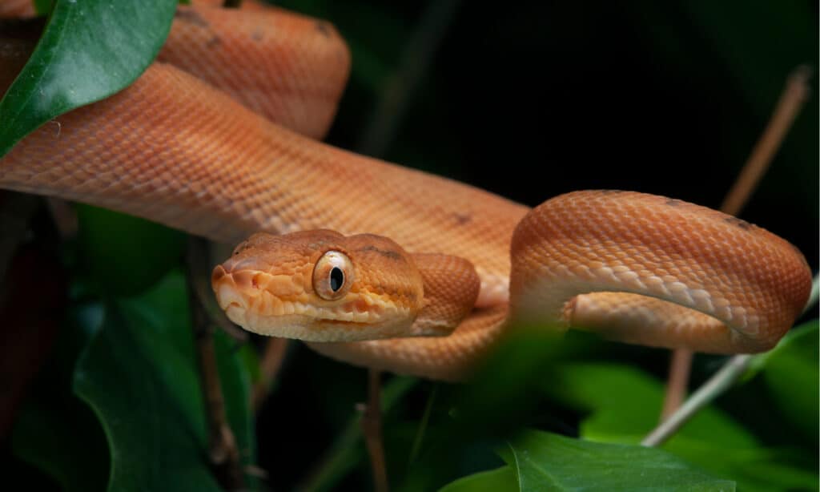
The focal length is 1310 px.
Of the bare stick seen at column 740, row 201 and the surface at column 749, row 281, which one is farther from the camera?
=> bare stick seen at column 740, row 201
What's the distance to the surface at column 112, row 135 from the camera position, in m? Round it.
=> 0.15
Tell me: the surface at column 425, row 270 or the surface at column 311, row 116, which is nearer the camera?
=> surface at column 425, row 270
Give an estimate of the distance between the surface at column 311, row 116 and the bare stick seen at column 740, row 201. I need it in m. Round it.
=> 0.07
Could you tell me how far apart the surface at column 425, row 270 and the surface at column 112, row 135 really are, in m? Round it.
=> 0.04
